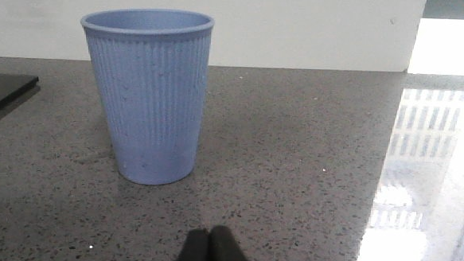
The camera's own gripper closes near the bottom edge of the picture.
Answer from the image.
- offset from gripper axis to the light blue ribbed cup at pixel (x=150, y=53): 33mm to the left, then 45mm up
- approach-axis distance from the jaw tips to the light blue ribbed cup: 124mm
